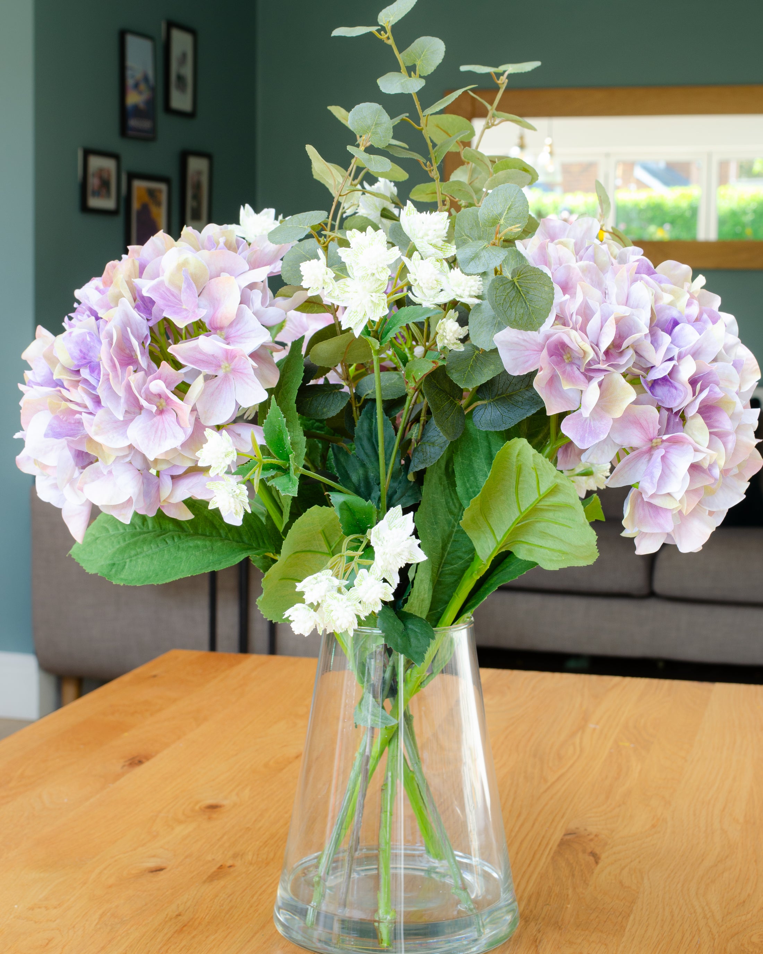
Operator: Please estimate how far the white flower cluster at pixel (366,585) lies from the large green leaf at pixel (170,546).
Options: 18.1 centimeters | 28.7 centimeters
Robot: 18.1 centimeters
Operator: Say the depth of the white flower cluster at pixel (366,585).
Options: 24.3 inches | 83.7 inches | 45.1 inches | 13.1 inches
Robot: 45.1 inches
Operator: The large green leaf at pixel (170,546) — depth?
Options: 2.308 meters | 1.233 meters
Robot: 1.233 meters
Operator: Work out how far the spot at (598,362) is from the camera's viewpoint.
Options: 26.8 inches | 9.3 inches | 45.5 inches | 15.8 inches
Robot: 45.5 inches
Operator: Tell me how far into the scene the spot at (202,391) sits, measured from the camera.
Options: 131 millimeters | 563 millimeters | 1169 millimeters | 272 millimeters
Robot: 1169 millimeters
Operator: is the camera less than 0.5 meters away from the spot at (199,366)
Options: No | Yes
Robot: No
